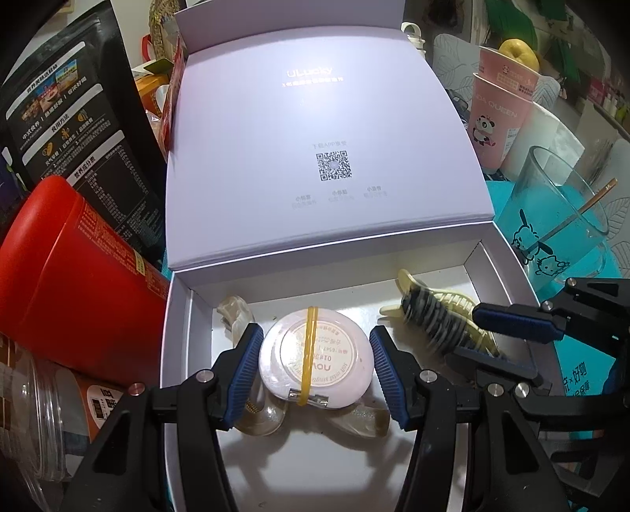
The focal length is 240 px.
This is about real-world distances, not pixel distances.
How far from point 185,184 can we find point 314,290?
11.5 centimetres

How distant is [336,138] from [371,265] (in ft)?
0.278

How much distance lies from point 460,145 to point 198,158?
183mm

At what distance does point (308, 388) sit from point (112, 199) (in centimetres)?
19.8

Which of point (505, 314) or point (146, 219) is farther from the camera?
point (146, 219)

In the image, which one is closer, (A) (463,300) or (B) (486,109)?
(A) (463,300)

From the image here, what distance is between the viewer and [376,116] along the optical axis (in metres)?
0.137

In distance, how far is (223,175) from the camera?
13.4 centimetres

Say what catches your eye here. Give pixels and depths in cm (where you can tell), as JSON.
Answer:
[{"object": "open lilac gift box", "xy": [185, 355], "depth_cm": 12.4}, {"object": "lid", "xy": [315, 158], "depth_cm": 13.4}, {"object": "yellow fruit", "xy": [518, 53]}]

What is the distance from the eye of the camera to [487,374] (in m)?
0.081

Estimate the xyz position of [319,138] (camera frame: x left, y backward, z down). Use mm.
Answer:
(-4, -135, -80)

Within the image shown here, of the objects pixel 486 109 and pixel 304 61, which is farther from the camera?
pixel 486 109

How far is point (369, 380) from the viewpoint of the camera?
0.102 m

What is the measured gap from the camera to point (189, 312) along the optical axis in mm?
140

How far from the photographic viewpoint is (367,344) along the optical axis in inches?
4.34

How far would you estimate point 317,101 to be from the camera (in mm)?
138

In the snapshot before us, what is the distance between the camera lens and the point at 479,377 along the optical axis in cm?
8.3

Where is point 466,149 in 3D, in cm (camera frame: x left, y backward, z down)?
(-11.2, -13.6, -8.6)
